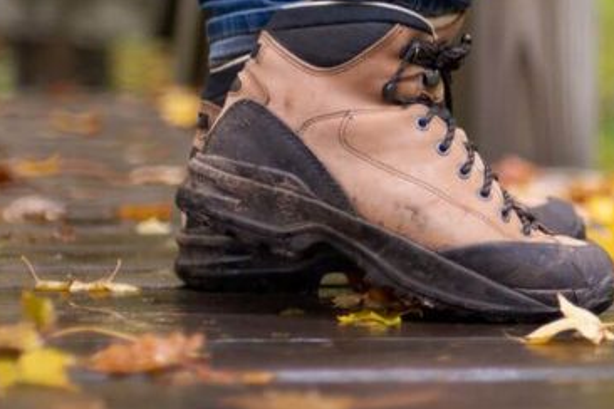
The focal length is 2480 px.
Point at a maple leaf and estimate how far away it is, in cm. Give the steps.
Location: (319, 404)
Opposite edges: (223, 403), (431, 399)
Size in the image = sqrt((431 - 223)^2 + (403 - 399)^2) = 208 px
True size: about 10.7 cm
Distance from the camera = focal length * true size / size in the image = 2480 * 10.7 / 208 = 127.6 cm
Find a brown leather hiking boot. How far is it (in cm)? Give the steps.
Location: (376, 170)
Opposite edges: (239, 76), (601, 307)
Size in the image = sqrt((601 - 239)^2 + (307 - 76)^2) = 429 px
True size: about 26.9 cm
Distance from the camera = focal length * true size / size in the image = 2480 * 26.9 / 429 = 155.5 cm
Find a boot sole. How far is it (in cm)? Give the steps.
Location: (358, 240)
Opposite edges: (183, 186), (599, 310)
Size in the image = sqrt((599 - 183)^2 + (310 - 186)^2) = 434 px
True size: about 27.3 cm
Distance from the camera = focal length * true size / size in the image = 2480 * 27.3 / 434 = 156.0 cm
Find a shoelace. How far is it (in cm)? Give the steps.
Location: (430, 79)
Opposite edges: (408, 46), (525, 233)
Size in the image = sqrt((525 - 408)^2 + (233 - 46)^2) = 221 px
True size: about 14.1 cm
Distance from the camera = focal length * true size / size in the image = 2480 * 14.1 / 221 = 158.2 cm
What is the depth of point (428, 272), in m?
1.533
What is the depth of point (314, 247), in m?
1.581
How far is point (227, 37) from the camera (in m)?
1.675
